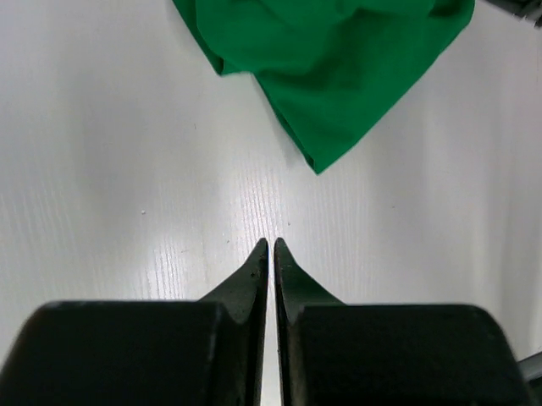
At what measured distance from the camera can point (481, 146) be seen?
14.27 inches

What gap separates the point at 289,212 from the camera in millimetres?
284

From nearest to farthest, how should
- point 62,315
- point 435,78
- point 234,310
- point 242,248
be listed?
point 62,315, point 234,310, point 242,248, point 435,78

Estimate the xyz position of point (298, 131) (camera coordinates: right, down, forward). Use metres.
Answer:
(0.023, -0.055, 0.267)

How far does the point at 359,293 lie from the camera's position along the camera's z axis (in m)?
0.325

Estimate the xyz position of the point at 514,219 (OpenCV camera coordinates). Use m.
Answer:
(0.301, 0.024, 0.401)

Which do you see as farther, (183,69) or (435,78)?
(435,78)

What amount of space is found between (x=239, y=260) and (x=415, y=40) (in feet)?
0.803

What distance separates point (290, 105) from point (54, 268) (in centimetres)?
20.7

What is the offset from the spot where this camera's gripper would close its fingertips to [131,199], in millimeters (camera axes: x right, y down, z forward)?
(-96, -19, 88)

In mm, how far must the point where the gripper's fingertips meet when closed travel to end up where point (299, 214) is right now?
142

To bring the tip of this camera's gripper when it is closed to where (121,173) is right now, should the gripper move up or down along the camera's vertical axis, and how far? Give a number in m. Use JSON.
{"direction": "up", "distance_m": 0.036}

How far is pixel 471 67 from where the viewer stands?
0.342 metres

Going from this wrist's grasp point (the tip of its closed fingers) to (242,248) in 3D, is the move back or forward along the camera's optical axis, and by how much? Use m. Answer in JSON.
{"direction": "forward", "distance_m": 0.124}

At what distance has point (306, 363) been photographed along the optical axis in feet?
0.115

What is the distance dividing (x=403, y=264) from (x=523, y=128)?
0.738 ft

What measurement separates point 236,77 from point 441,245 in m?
0.277

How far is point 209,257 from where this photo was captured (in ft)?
0.866

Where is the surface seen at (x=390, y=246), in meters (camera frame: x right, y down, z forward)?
(0.121, 0.046, 0.331)

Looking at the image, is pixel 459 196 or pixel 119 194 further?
pixel 459 196

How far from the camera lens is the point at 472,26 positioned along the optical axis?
33.6 cm

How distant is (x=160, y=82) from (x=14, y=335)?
0.650 feet

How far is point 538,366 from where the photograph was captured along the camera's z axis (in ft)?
1.512

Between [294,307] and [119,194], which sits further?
[119,194]

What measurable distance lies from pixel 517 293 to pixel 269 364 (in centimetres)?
34.8

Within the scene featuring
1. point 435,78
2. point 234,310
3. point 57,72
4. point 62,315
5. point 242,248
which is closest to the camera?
point 62,315

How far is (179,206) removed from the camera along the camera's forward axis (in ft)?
0.823
